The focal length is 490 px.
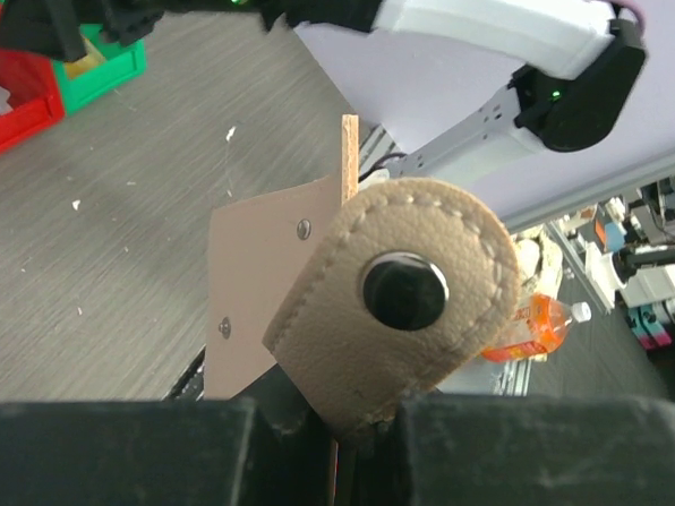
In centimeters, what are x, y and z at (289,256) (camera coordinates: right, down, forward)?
(-1.5, 0.1, 15.8)

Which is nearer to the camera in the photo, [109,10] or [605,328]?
[109,10]

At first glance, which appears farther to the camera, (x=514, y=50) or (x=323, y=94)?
(x=323, y=94)

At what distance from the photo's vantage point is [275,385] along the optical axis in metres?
0.084

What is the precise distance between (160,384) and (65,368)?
0.087 m

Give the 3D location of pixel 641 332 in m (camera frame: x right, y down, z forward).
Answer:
(2.806, 0.731, 4.389)

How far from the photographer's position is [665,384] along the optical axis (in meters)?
4.824

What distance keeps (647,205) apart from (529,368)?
400 mm

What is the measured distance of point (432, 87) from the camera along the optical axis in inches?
32.63

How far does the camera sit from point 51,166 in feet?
1.566

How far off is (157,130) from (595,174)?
686 mm

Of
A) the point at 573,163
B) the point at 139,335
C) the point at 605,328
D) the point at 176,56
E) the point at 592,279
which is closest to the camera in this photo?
the point at 139,335

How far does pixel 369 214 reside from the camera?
0.061m

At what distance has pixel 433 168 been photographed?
540mm

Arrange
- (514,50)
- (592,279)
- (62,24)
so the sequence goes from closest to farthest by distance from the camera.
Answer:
1. (62,24)
2. (514,50)
3. (592,279)

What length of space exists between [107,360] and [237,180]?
10.90 inches

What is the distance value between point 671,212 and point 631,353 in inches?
164.54

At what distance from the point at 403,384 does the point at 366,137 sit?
84.5 centimetres

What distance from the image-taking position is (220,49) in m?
0.691

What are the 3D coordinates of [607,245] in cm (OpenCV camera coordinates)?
(85.9, -2.5, 152.3)

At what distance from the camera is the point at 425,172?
1.803 ft

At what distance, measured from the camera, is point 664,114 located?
71.2cm

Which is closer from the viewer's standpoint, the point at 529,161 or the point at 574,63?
the point at 574,63
